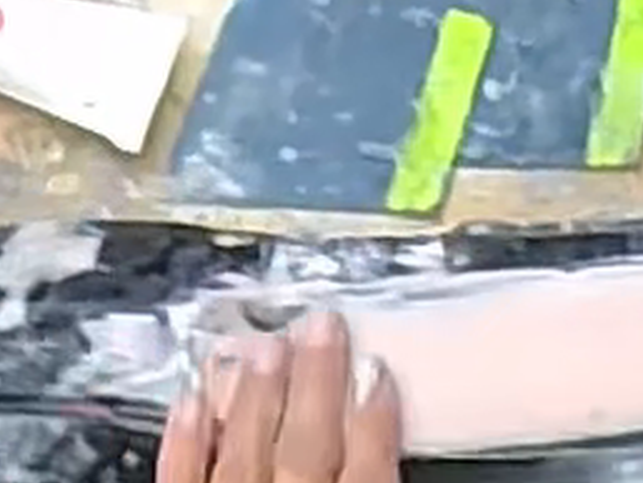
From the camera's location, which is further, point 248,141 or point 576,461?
point 248,141

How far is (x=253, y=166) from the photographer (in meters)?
0.597

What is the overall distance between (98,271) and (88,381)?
0.122ft

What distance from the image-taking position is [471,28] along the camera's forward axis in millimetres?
608

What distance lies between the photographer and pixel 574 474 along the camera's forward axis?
504 mm

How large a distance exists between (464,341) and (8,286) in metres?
0.143

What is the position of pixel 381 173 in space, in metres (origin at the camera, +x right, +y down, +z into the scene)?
(0.021, -0.024, 0.590)

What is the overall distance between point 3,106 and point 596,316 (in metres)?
0.236

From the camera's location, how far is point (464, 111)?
1.957ft

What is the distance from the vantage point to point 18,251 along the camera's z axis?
0.536 m

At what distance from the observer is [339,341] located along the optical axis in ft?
1.667

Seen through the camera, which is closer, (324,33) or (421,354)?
(421,354)

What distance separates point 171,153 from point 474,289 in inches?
5.34

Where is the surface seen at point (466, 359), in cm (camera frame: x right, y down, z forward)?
(4.4, 3.6, 51.1)

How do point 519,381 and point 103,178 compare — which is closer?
point 519,381

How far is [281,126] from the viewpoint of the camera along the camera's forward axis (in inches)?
23.75

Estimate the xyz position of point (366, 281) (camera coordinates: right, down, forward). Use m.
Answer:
(0.014, 0.013, 0.528)

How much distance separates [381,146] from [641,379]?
138 mm

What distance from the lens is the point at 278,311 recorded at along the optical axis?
1.712 ft

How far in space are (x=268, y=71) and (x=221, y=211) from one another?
59 millimetres

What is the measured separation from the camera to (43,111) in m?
0.600
